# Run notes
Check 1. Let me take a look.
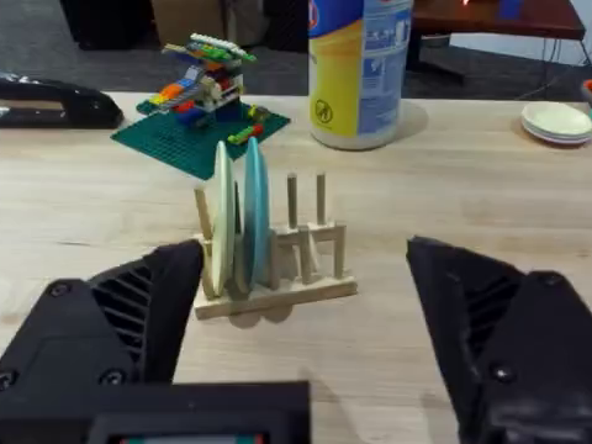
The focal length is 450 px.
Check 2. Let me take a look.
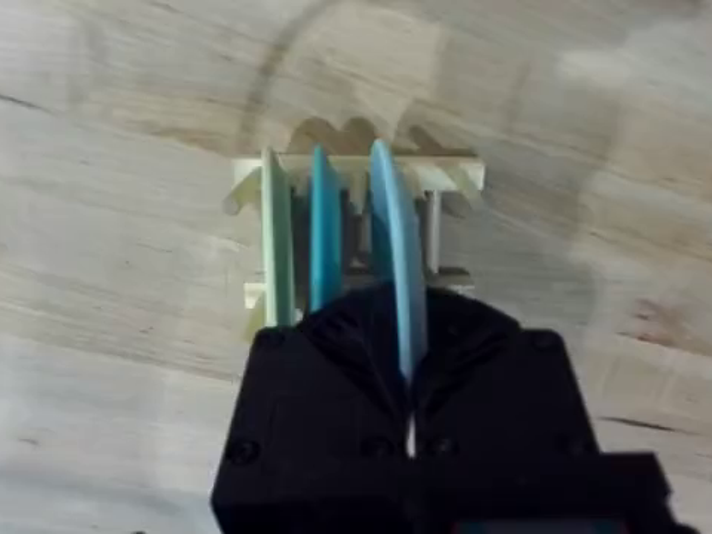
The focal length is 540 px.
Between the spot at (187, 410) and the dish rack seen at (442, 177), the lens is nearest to the dish rack seen at (442, 177).
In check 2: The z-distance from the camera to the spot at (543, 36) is 26 centimetres.
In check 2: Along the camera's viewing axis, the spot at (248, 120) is 28 centimetres out.
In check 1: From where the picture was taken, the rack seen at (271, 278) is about 35 centimetres away.
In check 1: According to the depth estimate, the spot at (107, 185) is 48 centimetres from the camera.
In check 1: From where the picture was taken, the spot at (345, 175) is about 49 centimetres away.
